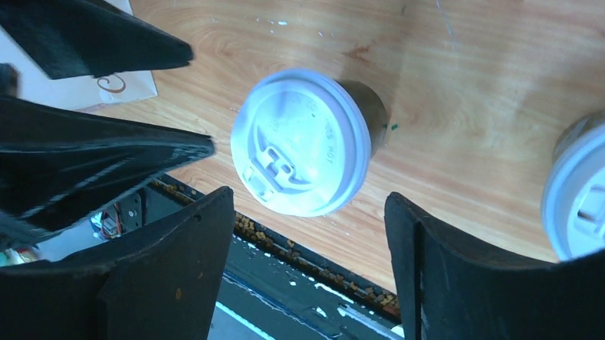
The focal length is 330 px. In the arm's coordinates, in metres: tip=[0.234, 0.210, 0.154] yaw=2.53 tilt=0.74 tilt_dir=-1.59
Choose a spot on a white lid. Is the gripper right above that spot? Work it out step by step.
White lid: at (301, 136)
Spot straight below the gripper: (339, 171)
Error right in the picture ≈ -0.024 m
Error up in the picture ≈ 0.016 m
Picture right, in the arm's axes = (cos(yaw), sin(yaw)) = (cos(2.53), sin(2.53)) = (-0.819, 0.574)
Picture up, in the arm's axes = (-sin(yaw), cos(yaw)) = (-0.574, -0.819)
Move = error right * picture right + error up * picture up = -0.024 * (-0.819, 0.574) + 0.016 * (-0.574, -0.819) = (0.010, -0.027) m
Target = tip + move = (0.234, 0.210) + (0.010, -0.027) = (0.244, 0.183) m
Length of the move = sqrt(0.010^2 + (-0.027)^2) = 0.029 m
Lined up (within 0.02 m)? 0.029 >= 0.02, so no
